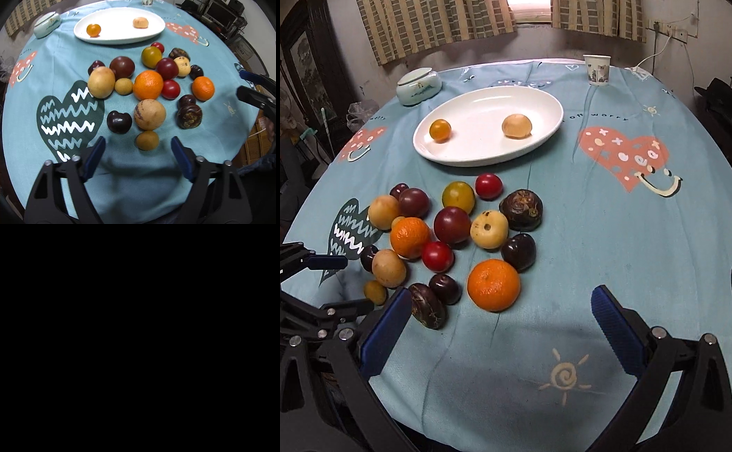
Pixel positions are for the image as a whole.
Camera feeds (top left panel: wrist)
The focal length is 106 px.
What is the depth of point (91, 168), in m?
0.068
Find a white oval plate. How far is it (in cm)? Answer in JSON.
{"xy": [119, 26], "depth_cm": 23.2}
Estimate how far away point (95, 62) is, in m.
0.155
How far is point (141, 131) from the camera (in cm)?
14.4
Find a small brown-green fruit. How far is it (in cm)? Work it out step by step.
Pixel: (146, 140)
Edge pixels: (135, 140), (159, 140)
Span in pixels = 159 - 135 = 24 px
Physical span ~ 3.0 cm
Depth = focal length * physical span / span in pixels = 106 * 3.0 / 24 = 13.2 cm
